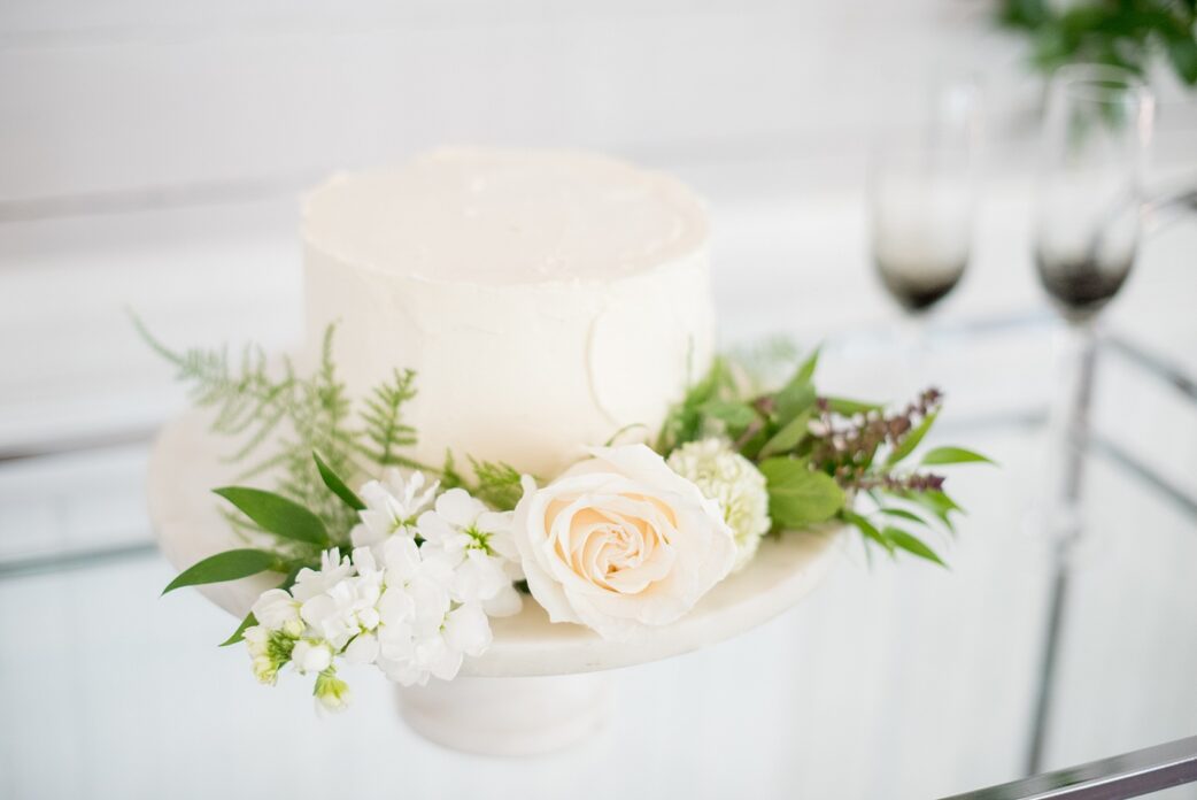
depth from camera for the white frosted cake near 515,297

approximately 70.1 cm

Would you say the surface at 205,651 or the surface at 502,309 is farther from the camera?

the surface at 205,651

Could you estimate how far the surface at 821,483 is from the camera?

approximately 72.4 cm

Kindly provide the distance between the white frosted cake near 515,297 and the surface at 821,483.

approximately 13.5 cm

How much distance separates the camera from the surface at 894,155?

approximately 93.5 cm

